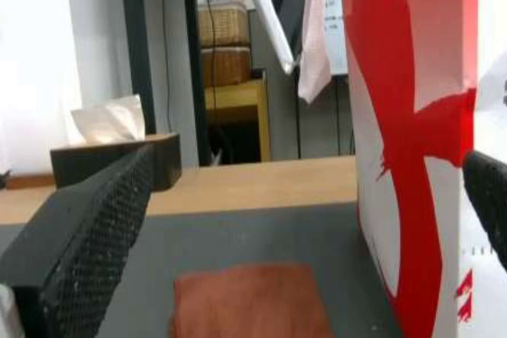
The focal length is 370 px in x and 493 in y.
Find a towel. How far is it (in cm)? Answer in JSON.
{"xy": [255, 327], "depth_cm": 27.1}
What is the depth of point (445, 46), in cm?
18.0
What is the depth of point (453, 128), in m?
0.180
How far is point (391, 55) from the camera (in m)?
0.239
